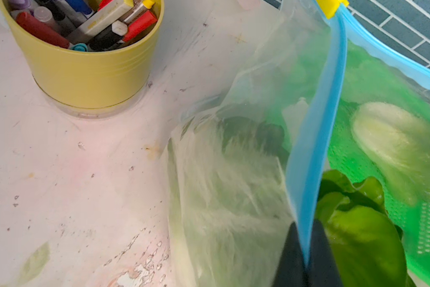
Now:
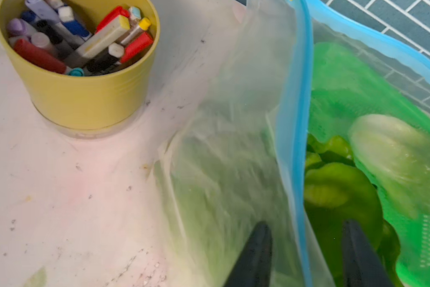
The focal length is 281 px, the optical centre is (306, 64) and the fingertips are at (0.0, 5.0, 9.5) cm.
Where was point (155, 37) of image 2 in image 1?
[159, 16]
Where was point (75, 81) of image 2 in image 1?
[79, 56]
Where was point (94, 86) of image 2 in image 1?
[97, 62]
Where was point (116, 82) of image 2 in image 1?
[119, 60]
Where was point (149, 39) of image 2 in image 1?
[152, 18]
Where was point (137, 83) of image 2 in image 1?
[139, 62]
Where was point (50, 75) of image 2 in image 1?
[54, 49]
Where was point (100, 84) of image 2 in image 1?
[103, 61]
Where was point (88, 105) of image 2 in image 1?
[91, 82]
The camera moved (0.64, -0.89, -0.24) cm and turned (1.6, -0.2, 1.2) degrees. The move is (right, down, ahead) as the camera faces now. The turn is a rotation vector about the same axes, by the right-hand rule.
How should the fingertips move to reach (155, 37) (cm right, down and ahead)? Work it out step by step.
Same point in image 1: (159, 16)
Lens distortion: small, but non-square pixels can throw off triangulation
Estimated depth ≈ 27.6 cm
Right of the camera ≈ -14.7 cm
Down from the camera ≈ -2.5 cm
From the fingertips = (right, down, depth) − fingertips = (-14.7, -2.5, 27.6) − (0.0, 5.0, 9.5) = (-14.7, -7.5, 18.1) cm
Would the fingertips close on that exact spot? no
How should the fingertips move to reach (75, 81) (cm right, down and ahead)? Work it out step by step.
Same point in image 1: (79, 56)
Lens distortion: small, but non-square pixels can throw off triangulation
Estimated depth ≈ 22.6 cm
Right of the camera ≈ -18.5 cm
Down from the camera ≈ 1.2 cm
From the fingertips = (right, down, depth) − fingertips = (-18.5, 1.2, 22.6) − (0.0, 5.0, 9.5) = (-18.5, -3.8, 13.1) cm
Would the fingertips close on that exact spot? no
